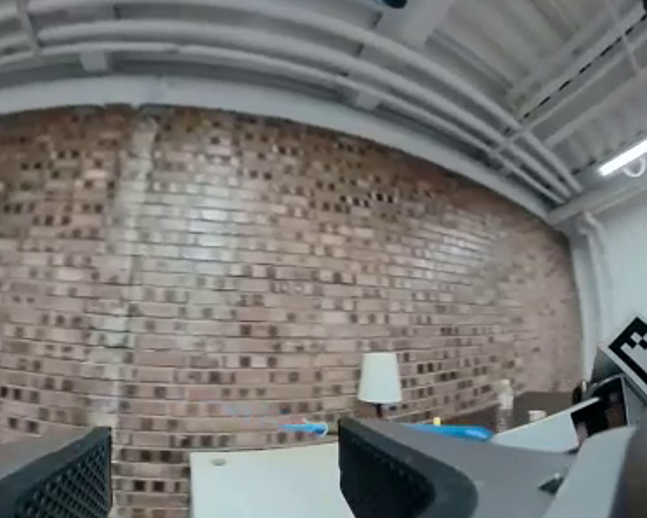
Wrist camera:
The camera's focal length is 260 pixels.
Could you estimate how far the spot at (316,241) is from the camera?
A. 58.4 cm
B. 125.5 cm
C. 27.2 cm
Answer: B
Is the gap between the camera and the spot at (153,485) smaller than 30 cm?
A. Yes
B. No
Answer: B
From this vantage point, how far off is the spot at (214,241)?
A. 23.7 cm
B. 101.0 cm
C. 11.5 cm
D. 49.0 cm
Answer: B
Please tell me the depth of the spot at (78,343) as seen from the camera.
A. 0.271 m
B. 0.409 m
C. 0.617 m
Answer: C
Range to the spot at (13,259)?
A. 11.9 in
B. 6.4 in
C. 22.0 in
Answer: C
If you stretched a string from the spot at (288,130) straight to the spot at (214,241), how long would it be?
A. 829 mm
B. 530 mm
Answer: A
